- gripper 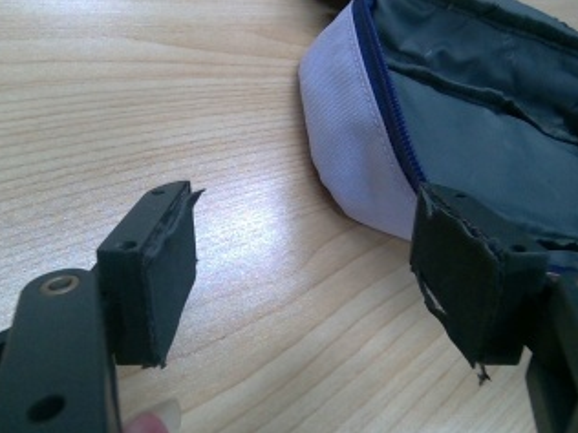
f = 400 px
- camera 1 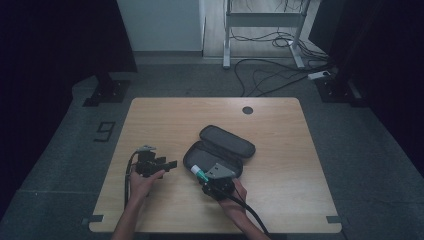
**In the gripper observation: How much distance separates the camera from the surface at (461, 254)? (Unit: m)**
Roughly 0.080 m.

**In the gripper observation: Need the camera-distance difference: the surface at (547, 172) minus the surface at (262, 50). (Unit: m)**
Roughly 0.036 m.

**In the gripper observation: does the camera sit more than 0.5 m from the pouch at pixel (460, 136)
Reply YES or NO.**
NO.

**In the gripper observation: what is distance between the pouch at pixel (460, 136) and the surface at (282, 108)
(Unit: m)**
Roughly 0.095 m.

